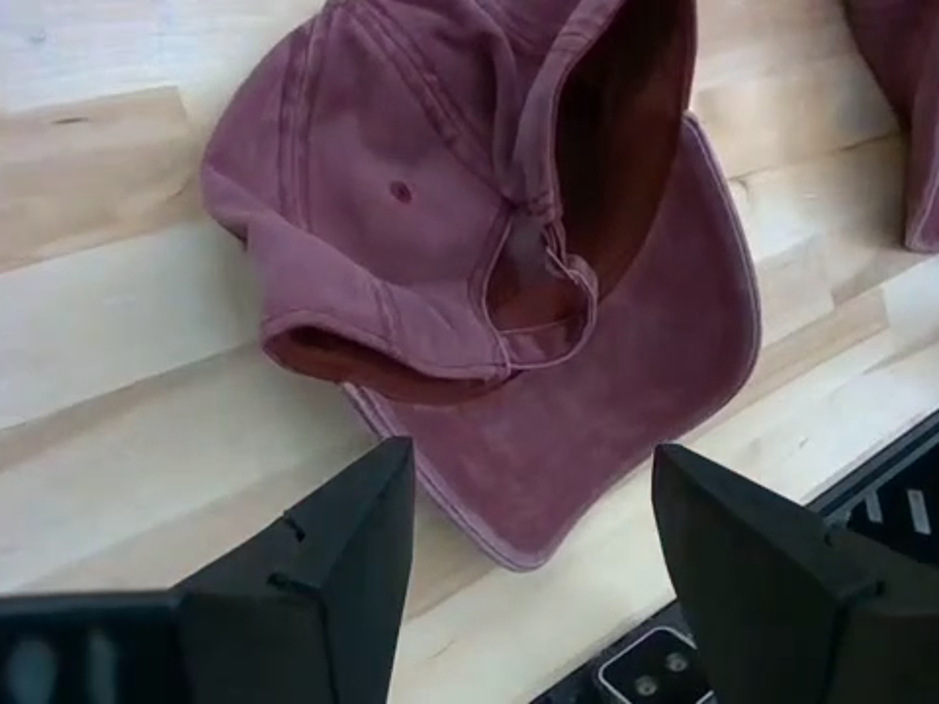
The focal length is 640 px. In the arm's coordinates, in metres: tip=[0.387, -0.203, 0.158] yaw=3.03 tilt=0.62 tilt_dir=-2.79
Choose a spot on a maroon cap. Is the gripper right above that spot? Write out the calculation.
Maroon cap: pixel (499, 294)
Where the gripper would land: (354, 401)
Offset right in the picture: about 0.079 m
Offset up in the picture: about 0.032 m
Picture right, in the arm's axes = (cos(yaw), sin(yaw)) = (cos(3.03), sin(3.03)) = (-0.994, 0.111)
Picture up, in the arm's axes = (-sin(yaw), cos(yaw)) = (-0.111, -0.994)
Move = offset right * picture right + offset up * picture up = 0.079 * (-0.994, 0.111) + 0.032 * (-0.111, -0.994) = (-0.082, -0.023) m
New position = tip + move = (0.387, -0.203) + (-0.082, -0.023) = (0.305, -0.226) m
Length of the move = sqrt((-0.082)^2 + (-0.023)^2) = 0.085 m
Lined up (within 0.02 m)? 0.085 >= 0.02, so no
